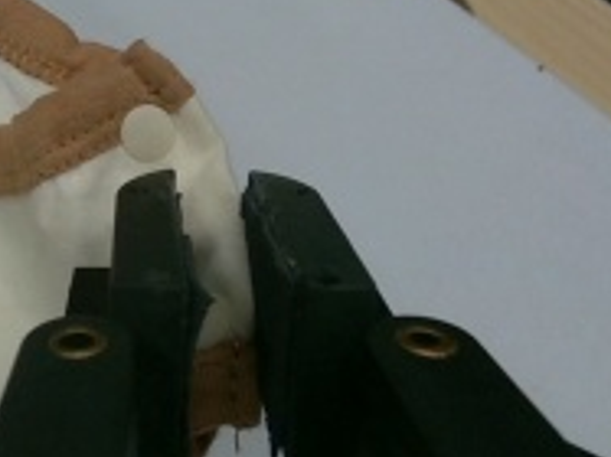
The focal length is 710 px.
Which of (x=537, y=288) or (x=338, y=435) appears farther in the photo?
(x=537, y=288)

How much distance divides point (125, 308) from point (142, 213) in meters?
0.02

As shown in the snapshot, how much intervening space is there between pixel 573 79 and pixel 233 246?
298 mm

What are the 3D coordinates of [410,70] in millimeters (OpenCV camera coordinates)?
(40, -63, 294)

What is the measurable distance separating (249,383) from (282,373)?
0.49 inches

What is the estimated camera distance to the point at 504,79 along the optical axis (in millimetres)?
307

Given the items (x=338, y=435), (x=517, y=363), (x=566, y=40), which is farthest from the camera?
(x=566, y=40)

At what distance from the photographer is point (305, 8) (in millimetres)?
290

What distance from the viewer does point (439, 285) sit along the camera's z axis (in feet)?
0.85

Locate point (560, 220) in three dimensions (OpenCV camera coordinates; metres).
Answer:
(0.091, -0.004, 0.287)

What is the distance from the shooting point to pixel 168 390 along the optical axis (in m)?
0.07

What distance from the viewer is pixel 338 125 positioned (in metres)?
0.27

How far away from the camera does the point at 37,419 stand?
0.06 m

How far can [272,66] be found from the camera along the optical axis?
273 millimetres

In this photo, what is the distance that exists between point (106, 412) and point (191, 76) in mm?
214

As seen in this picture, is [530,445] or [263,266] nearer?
[530,445]

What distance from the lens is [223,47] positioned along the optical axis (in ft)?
0.88

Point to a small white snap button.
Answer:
[148,135]
